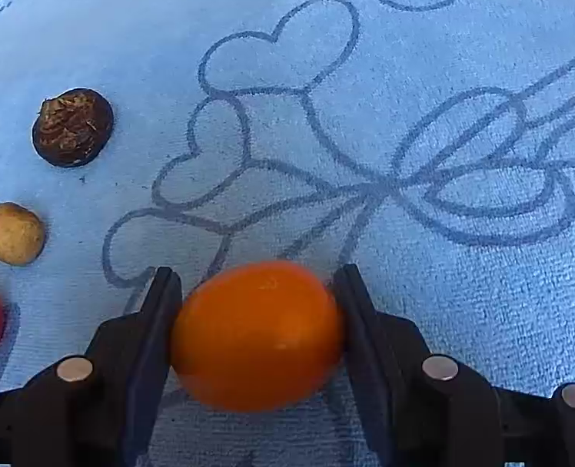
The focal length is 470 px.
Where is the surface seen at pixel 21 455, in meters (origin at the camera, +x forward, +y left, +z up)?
(0.058, 0.039, -0.035)

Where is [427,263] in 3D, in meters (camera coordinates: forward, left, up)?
(0.133, -0.040, -0.010)

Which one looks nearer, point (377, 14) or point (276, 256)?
point (276, 256)

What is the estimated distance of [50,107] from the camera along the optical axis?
0.19 m

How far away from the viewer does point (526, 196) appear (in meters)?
0.13

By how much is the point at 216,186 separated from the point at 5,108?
0.568 feet

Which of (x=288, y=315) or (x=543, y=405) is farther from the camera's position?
(x=288, y=315)

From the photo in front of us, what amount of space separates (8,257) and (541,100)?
0.21 meters

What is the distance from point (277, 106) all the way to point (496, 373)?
12.5 cm

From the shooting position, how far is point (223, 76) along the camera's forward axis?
0.652 ft

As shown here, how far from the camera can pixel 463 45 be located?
0.17m

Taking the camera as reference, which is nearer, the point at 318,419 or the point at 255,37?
the point at 318,419

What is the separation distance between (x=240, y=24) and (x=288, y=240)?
12.6 cm

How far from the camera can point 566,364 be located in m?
0.10

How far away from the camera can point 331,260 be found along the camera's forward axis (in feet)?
0.47

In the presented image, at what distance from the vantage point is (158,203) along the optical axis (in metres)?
0.17

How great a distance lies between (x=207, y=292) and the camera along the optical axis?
106 millimetres

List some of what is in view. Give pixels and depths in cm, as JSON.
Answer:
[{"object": "blue towel", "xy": [490, 82], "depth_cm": 15.8}, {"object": "small round orange fruit", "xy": [258, 335], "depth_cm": 9.8}]
